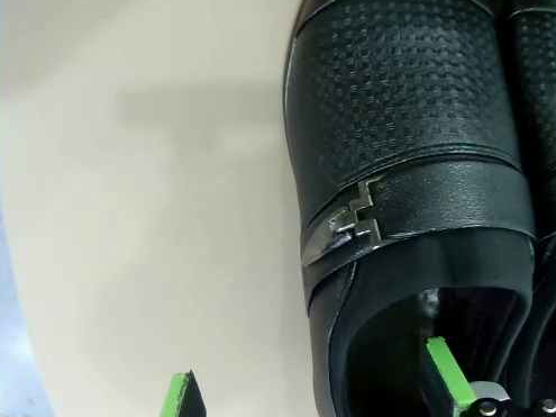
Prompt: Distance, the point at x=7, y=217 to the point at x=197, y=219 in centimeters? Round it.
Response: 11cm

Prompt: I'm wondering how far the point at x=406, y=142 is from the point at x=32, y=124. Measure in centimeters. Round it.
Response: 18cm

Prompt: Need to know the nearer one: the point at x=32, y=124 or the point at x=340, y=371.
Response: the point at x=340, y=371

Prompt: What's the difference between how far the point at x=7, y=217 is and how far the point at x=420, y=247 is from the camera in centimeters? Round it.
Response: 8cm

